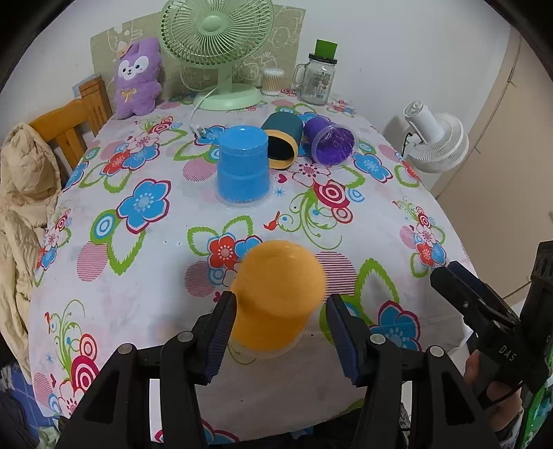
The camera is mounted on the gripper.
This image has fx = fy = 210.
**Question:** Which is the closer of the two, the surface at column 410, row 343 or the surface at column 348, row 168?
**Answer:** The surface at column 410, row 343.

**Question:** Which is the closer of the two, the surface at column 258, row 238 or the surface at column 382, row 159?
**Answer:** The surface at column 258, row 238.

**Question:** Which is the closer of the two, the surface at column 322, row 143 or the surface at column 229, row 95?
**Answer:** The surface at column 322, row 143.

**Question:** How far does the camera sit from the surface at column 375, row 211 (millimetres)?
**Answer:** ~280 mm.

